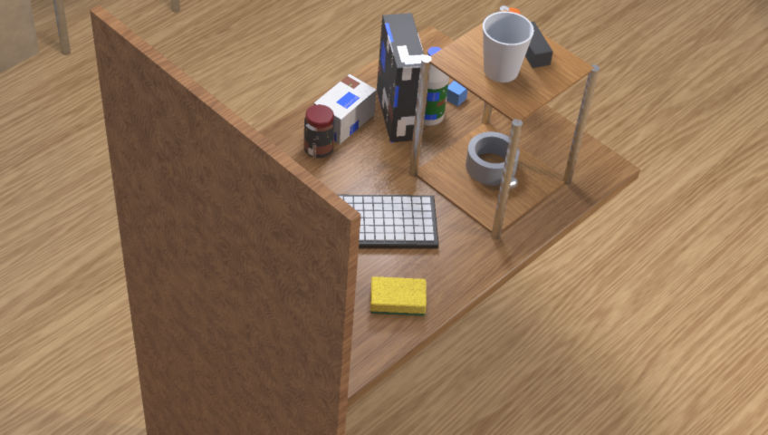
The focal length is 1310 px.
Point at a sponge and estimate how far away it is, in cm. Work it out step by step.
Pixel: (398, 295)
Endpoints: (370, 295), (426, 297)
Size in pixels = sqrt((426 - 370)^2 + (297 - 295)^2) = 56 px
Actual size: about 10.2 cm
Distance from the camera = focal length * actual size / size in pixels = 1310 * 10.2 / 56 = 238.6 cm
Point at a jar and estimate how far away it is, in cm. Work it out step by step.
Pixel: (319, 131)
Endpoints: (318, 158), (320, 104)
Size in pixels = sqrt((320 - 318)^2 + (158 - 104)^2) = 54 px
Actual size: about 10.9 cm
Distance from the camera = focal length * actual size / size in pixels = 1310 * 10.9 / 54 = 264.4 cm
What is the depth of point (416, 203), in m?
2.566
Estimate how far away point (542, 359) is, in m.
3.330
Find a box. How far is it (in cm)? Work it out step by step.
Pixel: (350, 105)
Endpoints: (332, 87), (362, 124)
Size in pixels = sqrt((362 - 332)^2 + (124 - 87)^2) = 48 px
Actual size: about 9.7 cm
Distance from the camera = focal length * actual size / size in pixels = 1310 * 9.7 / 48 = 264.7 cm
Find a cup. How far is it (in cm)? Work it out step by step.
Pixel: (505, 44)
Endpoints: (508, 12), (508, 81)
Size in pixels = 81 - 12 = 69 px
Actual size: about 12.3 cm
Distance from the camera = focal length * actual size / size in pixels = 1310 * 12.3 / 69 = 233.5 cm
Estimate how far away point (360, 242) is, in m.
2.493
